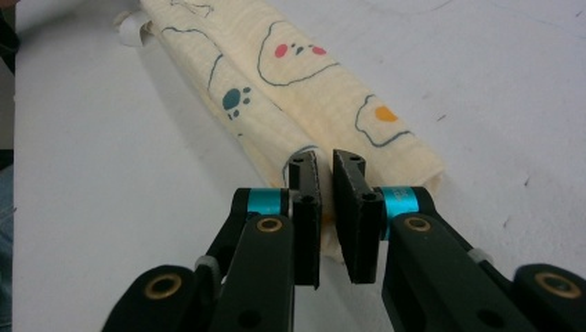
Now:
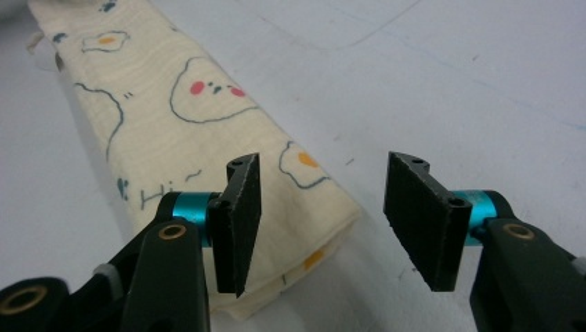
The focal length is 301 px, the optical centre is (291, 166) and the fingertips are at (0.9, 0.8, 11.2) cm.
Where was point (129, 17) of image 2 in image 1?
out of view
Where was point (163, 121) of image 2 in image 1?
[252, 86]
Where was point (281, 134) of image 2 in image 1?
[360, 89]
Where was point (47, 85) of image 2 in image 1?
[130, 60]
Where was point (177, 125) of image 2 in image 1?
[265, 89]
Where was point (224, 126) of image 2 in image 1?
[306, 86]
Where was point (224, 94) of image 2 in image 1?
[306, 54]
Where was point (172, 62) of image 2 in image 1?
[256, 29]
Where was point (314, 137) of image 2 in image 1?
[401, 96]
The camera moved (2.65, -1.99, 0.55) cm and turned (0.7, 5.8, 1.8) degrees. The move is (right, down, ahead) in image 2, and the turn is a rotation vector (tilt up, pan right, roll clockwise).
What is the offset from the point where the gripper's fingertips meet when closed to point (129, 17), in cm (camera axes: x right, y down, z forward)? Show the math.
Match in image 1: out of view, so can't triangulate
Estimated depth ~ 21.6 cm
Right of the camera ~ -11.8 cm
Down from the camera ~ -10.8 cm
From the fingertips = (right, down, depth) - fingertips = (-11.8, -10.8, 21.6) - (0.9, 0.8, 11.2) = (-12.7, -11.6, 10.4) cm
Would the fingertips close on that exact spot? no
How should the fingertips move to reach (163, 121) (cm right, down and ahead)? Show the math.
Match in image 1: (252, 86)
Lens distortion: small
With the camera's turn undone = (252, 86) rotated by (-0.7, -5.8, -1.8) degrees = (218, 90)
Parallax in x = 218 - 163 = 55 px
Pixels from centre = 218 - 291 = -73 px
Depth = (focal length * move right - pixels from centre * move ahead) / parallax = (301 * 2.65 - (-73) * 0.55) / 55 = (797.65 - (-40.15)) / 55 = 837.8 / 55 = 15.2 cm
Right of the camera = (x - centre x) * depth / focal length = (163 - 291) * 15.2 / 301 = -6.5 cm
Down from the camera = (y - centre y) * depth / focal length = (121 - 166) * 15.2 / 301 = -2.3 cm
From the fingertips = (right, down, depth) - fingertips = (-6.5, -2.3, 15.2) - (0.9, 0.8, 11.2) = (-7.4, -3.1, 4.0) cm
Would the fingertips close on that exact spot? no
